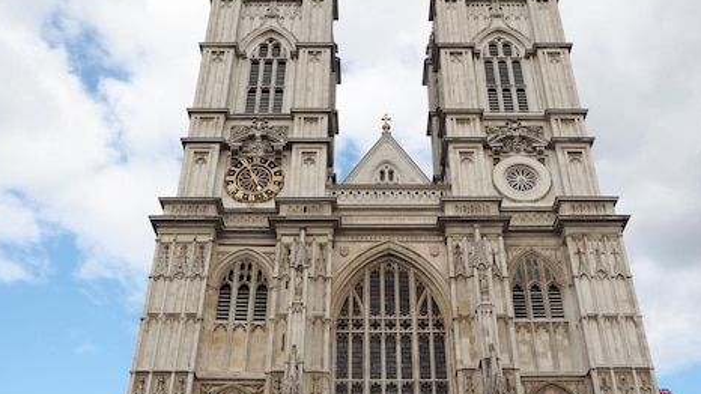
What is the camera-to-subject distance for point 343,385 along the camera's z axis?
2352cm

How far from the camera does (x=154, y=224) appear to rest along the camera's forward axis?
2601 cm

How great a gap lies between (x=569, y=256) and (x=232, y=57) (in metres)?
16.2

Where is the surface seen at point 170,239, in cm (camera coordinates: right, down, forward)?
(-634, 151, 2575)

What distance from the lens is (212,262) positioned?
25.7 m

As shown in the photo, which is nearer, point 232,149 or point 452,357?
point 452,357

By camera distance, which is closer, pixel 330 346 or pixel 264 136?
pixel 330 346

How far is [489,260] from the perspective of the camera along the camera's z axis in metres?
24.8

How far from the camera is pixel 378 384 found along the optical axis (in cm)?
2347

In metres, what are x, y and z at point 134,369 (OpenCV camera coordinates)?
(-6.72, 5.35, 22.84)

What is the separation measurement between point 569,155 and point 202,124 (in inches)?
573

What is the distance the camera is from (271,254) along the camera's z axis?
85.0 feet

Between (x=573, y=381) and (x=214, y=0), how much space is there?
73.9 ft

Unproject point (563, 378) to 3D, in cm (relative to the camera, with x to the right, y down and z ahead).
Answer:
(677, 576, 2316)

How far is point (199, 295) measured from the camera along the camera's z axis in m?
24.5

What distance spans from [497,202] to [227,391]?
1137 centimetres

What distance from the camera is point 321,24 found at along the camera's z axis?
3230 centimetres

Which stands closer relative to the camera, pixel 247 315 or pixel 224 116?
pixel 247 315

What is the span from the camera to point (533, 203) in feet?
88.6

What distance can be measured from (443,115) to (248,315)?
11.3 metres

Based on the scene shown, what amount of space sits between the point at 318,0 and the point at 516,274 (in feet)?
52.1
